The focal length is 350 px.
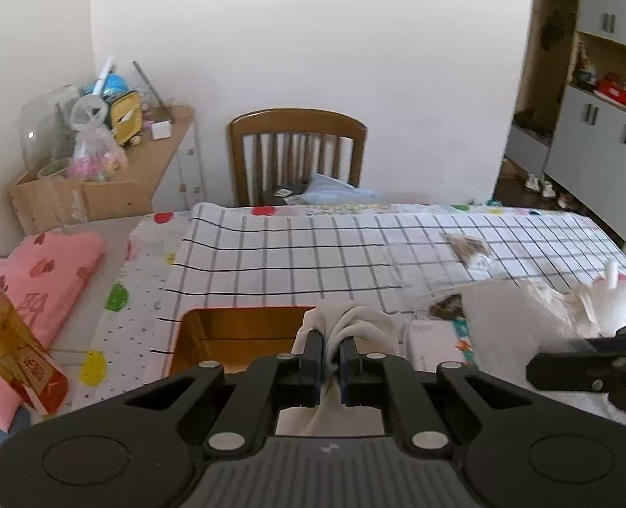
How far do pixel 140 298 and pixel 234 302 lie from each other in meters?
0.138

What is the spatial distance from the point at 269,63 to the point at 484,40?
0.807 m

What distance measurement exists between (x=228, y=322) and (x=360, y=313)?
9.46 inches

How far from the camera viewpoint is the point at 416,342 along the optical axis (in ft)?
1.205

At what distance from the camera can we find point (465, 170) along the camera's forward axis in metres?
1.368

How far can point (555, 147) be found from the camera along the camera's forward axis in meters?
2.138

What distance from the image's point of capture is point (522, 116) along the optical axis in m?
2.550

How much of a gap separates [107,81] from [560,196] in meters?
2.952

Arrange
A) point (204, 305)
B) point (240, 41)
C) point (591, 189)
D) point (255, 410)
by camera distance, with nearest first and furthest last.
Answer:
1. point (255, 410)
2. point (204, 305)
3. point (240, 41)
4. point (591, 189)

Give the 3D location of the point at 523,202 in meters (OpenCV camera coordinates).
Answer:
(1.572, -0.392, 2.238)

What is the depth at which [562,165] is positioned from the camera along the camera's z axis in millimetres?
2107

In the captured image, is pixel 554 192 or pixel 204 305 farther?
pixel 554 192

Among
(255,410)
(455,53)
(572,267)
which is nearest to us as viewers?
(255,410)

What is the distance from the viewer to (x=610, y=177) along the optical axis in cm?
165.3

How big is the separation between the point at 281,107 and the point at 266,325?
94.5cm

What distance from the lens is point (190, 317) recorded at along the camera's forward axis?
13.54 inches

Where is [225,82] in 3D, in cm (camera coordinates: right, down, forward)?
(-29.4, -56.8, 102.3)

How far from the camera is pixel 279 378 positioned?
0.094m

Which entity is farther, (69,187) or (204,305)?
(69,187)

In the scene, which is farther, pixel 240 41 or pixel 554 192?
pixel 554 192

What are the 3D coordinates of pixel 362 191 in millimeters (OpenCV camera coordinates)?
(165, -208, 1137)

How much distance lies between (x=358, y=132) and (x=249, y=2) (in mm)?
564

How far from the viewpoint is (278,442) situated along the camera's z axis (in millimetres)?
58
